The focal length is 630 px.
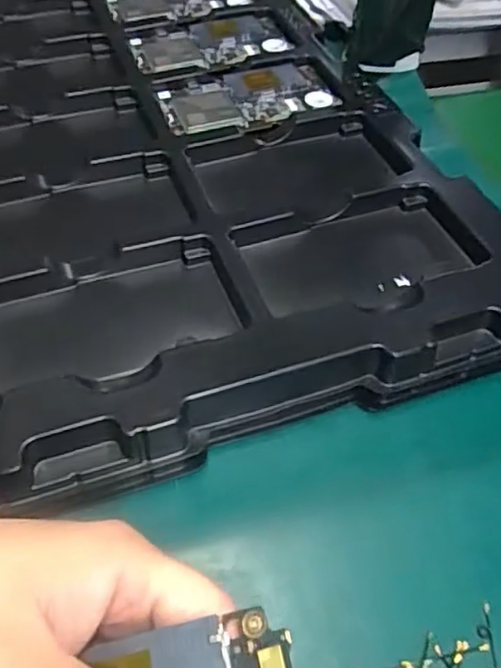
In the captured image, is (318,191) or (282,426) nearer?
(282,426)

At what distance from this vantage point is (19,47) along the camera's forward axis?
0.483m

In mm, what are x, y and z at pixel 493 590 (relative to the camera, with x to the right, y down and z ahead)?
(100, 106, 269)

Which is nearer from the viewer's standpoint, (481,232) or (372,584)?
(372,584)

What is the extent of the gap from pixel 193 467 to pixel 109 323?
10.2cm

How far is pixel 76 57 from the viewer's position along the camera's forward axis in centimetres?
49.1

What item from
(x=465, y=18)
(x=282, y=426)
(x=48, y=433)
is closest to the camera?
(x=48, y=433)

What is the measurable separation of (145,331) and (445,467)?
0.570ft

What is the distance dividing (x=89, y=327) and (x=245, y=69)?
24.8cm

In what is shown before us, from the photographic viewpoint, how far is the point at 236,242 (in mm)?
359

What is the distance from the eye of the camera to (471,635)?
25.9 cm

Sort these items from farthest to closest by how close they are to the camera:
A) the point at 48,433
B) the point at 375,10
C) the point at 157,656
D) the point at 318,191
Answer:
the point at 375,10 > the point at 318,191 > the point at 48,433 > the point at 157,656

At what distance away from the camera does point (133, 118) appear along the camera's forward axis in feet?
1.467

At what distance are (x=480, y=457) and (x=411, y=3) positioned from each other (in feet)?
1.132

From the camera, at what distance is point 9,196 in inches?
14.82

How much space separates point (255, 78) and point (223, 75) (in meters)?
0.025

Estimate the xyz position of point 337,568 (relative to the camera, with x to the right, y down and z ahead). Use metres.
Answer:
(0.036, 0.099, 0.273)

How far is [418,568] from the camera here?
274mm

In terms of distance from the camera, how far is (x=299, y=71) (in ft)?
1.539

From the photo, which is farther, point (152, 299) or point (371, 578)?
point (152, 299)

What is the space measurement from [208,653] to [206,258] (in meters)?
0.228

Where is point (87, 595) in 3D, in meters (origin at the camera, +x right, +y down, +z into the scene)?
(-0.042, 0.067, 0.165)

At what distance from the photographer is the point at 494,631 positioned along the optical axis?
259 mm
